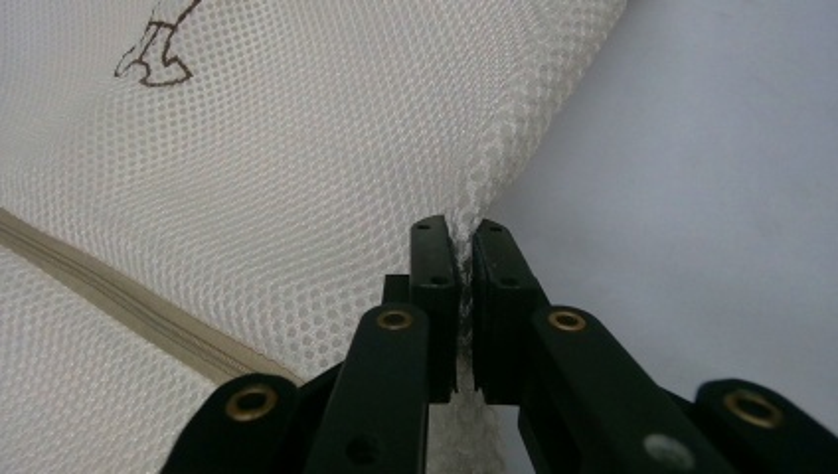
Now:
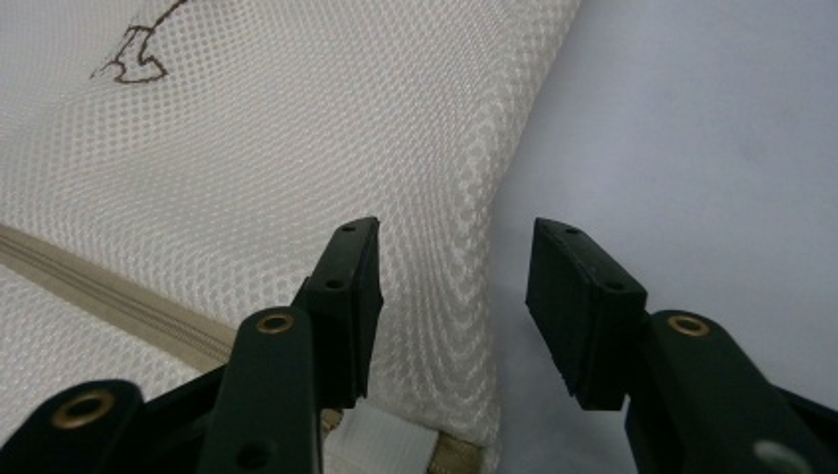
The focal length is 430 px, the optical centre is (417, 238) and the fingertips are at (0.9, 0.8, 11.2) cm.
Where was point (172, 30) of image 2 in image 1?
[195, 28]
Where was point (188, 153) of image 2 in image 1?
[215, 162]
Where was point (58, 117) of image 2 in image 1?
[88, 122]
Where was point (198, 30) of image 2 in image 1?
[221, 27]
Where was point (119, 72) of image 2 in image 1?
[144, 73]
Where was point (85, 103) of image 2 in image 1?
[114, 108]
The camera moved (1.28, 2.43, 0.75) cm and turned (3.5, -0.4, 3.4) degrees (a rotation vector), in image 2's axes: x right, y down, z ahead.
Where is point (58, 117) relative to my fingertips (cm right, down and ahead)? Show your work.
Match in image 1: (88, 122)
Lens distortion: small
Without the rotation = (88, 122) rotated by (-3.5, 0.4, -3.4) degrees = (92, 169)
Disparity in y = 169 - 117 = 52 px
Pixels from centre = 169 - 238 = -69 px
Depth = (focal length * move down - pixels from centre * move ahead) / disparity = (430 * 2.43 - (-69) * 0.75) / 52 = (1044.9 - (-51.75)) / 52 = 1096.65 / 52 = 21.1 cm
Right of the camera ~ -17.8 cm
Down from the camera ~ -6.0 cm
From the fingertips = (right, down, depth) - fingertips = (-17.8, -6.0, 21.1) - (0.9, 0.8, 11.2) = (-18.7, -6.8, 9.9) cm
Would the fingertips close on that exact spot? no
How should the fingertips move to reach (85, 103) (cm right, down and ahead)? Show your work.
Match in image 1: (114, 108)
Lens distortion: small
Without the rotation = (114, 108) rotated by (-3.5, 0.4, -3.4) degrees = (117, 154)
Disparity in y = 154 - 103 = 51 px
Pixels from centre = 154 - 238 = -84 px
Depth = (focal length * move down - pixels from centre * move ahead) / disparity = (430 * 2.43 - (-84) * 0.75) / 51 = (1044.9 - (-63)) / 51 = 1107.9 / 51 = 21.7 cm
Right of the camera = (x - centre x) * depth / focal length = (85 - 417) * 21.7 / 430 = -16.8 cm
Down from the camera = (y - centre y) * depth / focal length = (103 - 238) * 21.7 / 430 = -6.8 cm
From the fingertips = (right, down, depth) - fingertips = (-16.8, -6.8, 21.7) - (0.9, 0.8, 11.2) = (-17.7, -7.6, 10.5) cm
Would the fingertips close on that exact spot? no
